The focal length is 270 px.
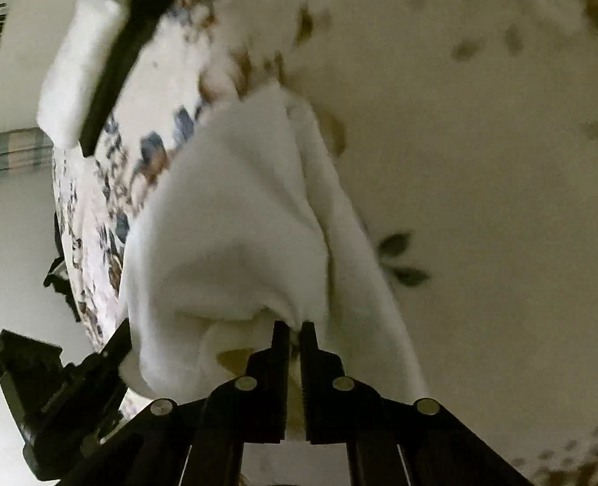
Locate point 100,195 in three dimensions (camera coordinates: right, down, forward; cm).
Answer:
(-34.8, -9.0, 39.5)

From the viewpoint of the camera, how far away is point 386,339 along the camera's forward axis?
0.146 meters

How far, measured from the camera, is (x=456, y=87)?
0.411 feet

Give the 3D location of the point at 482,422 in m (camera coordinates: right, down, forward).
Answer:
(0.137, 0.129, 0.139)

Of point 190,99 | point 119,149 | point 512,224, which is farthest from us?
point 119,149

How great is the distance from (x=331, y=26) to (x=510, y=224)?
176mm

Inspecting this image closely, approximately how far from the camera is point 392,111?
149 mm

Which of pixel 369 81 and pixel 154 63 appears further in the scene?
pixel 154 63

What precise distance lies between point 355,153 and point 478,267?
0.100m

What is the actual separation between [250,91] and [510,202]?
0.198 meters

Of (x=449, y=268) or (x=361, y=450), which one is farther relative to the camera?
(x=449, y=268)

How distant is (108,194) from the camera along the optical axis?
372mm

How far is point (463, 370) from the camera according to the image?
0.476 feet

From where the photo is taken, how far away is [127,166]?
0.319 metres

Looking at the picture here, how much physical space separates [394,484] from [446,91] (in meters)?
0.179

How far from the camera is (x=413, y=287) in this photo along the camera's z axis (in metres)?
0.157

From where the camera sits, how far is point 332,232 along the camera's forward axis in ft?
0.495
